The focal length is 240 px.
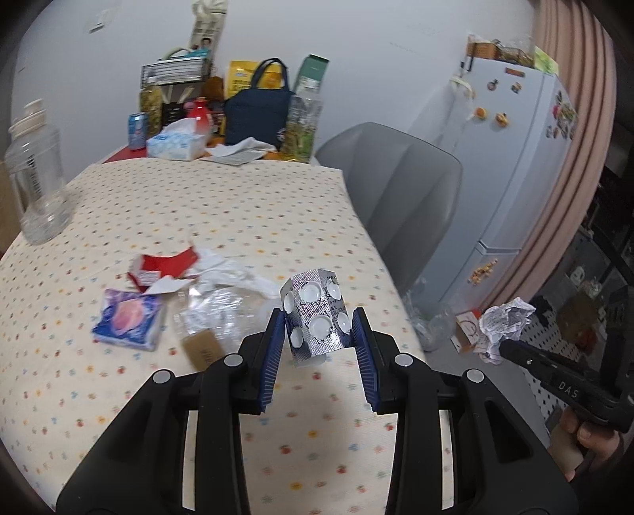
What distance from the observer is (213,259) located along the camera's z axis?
238 millimetres

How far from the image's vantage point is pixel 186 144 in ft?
1.54

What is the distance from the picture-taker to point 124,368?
145 mm

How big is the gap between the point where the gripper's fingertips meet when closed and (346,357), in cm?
11.1

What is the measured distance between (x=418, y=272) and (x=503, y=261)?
822 mm

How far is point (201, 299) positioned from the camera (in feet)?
0.65

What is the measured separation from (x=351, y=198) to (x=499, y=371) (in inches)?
53.76

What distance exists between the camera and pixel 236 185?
44.6cm

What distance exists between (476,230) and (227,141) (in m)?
1.05

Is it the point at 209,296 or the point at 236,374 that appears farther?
the point at 209,296

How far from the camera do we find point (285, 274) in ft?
0.95

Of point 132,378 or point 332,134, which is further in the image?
point 332,134

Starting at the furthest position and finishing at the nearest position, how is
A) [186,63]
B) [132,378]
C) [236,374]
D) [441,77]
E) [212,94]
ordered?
[441,77]
[212,94]
[186,63]
[132,378]
[236,374]

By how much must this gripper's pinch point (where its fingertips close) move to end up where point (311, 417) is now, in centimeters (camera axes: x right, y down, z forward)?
(-0.4, 9.7, 3.3)

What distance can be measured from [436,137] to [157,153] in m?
1.22

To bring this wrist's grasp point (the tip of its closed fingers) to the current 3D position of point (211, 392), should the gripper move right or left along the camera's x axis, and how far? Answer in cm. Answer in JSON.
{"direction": "left", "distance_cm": 3.0}

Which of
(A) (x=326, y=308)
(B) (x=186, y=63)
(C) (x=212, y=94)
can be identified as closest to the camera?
(A) (x=326, y=308)

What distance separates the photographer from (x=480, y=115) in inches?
30.86

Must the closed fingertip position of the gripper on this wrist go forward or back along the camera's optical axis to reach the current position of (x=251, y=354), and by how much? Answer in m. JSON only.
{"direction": "back", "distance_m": 0.048}

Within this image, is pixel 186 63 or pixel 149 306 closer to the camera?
pixel 149 306

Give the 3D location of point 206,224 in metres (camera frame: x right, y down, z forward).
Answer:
(-0.160, -0.043, 0.327)

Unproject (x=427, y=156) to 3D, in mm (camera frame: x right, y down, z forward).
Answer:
(321, -282, 616)

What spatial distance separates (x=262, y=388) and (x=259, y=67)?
31.00 inches

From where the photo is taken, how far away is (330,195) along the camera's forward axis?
0.50 meters

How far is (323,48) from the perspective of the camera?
2.421ft

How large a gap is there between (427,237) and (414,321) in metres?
0.60

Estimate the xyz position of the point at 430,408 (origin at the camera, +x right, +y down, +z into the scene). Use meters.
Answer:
(0.031, 0.042, 0.051)
